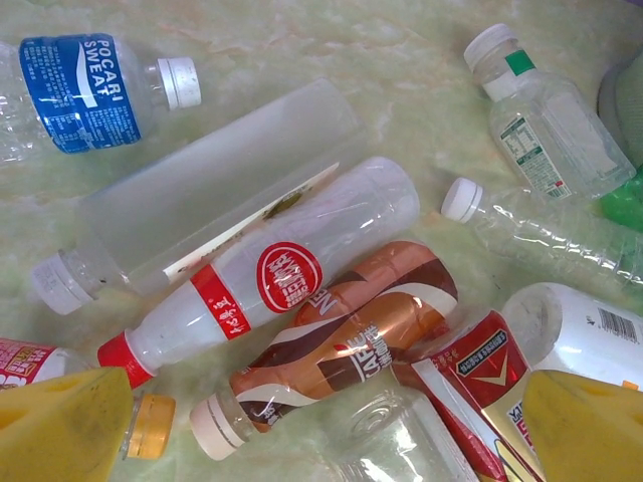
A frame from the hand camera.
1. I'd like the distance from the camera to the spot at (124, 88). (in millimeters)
218
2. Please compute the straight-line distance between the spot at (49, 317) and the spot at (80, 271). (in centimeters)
5.4
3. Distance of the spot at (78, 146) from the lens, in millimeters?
229
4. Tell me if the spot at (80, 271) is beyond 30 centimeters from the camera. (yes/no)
no
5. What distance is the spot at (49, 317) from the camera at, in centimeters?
22.7
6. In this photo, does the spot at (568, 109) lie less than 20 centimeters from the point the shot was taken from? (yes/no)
no
